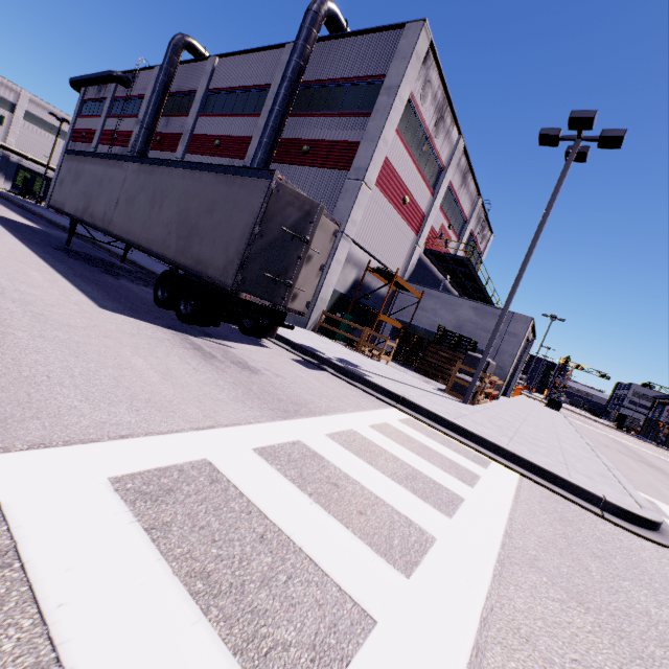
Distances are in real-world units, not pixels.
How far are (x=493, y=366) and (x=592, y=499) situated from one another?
28.5 feet

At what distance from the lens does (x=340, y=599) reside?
213cm

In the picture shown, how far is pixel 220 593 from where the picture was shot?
1868 mm

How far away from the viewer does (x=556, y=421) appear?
67.3 ft

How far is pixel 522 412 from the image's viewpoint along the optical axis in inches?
692

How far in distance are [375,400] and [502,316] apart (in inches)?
252

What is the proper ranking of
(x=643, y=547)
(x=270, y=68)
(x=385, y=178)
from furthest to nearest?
(x=270, y=68), (x=385, y=178), (x=643, y=547)

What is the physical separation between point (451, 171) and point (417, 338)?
1173 centimetres

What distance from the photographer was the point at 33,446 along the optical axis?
2.40 m

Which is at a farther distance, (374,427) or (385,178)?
(385,178)

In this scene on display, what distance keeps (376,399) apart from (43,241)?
13.9 m

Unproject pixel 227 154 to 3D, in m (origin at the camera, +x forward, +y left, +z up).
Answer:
(21.59, 6.92, 11.64)

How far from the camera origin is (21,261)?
8016 mm

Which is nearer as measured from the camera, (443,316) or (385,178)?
(385,178)

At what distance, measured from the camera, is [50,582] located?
5.23 ft

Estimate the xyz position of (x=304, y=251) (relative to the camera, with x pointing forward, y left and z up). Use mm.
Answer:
(7906, 704, 1964)

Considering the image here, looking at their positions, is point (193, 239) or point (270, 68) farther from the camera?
point (270, 68)

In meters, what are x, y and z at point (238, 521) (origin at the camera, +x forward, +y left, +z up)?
(2.46, 0.70, -1.37)

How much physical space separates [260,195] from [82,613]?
729 centimetres

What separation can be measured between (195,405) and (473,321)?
61.5 ft

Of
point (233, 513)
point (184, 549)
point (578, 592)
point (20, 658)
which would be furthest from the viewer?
point (578, 592)

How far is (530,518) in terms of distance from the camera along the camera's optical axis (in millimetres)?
4633

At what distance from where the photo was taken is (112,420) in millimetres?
3082
